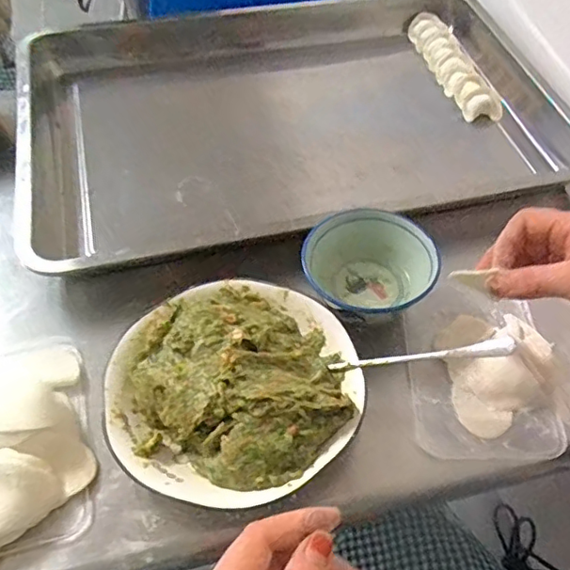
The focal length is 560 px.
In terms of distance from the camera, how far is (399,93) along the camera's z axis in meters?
0.766

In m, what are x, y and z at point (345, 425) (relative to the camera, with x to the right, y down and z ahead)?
(0.045, 0.105, 0.410)

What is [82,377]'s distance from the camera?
0.476 m

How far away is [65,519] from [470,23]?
799 millimetres

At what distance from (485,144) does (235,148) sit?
0.305 meters

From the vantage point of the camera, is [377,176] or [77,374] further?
[377,176]

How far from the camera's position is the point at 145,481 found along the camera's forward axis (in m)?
0.384

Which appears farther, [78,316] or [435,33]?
[435,33]

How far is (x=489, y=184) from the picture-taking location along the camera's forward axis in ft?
2.035

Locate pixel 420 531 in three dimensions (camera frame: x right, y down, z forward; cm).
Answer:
(14.2, 25.8, 56.4)

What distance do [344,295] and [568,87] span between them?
41.8 cm

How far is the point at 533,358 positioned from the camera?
1.511 feet

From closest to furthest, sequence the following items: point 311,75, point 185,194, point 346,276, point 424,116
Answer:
point 346,276
point 185,194
point 424,116
point 311,75

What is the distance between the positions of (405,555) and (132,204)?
0.465m

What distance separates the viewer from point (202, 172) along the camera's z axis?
0.654 meters

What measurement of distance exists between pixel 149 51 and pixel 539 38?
0.549 metres

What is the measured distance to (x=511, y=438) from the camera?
431 mm

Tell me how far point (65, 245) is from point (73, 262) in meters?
0.066

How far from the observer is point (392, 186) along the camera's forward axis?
2.107 ft

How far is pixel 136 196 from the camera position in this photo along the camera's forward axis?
0.624m

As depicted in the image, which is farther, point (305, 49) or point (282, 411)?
point (305, 49)

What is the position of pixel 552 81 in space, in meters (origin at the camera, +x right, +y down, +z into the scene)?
(0.338, -0.256, 0.709)

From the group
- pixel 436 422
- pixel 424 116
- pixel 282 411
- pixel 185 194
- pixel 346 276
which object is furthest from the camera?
pixel 424 116
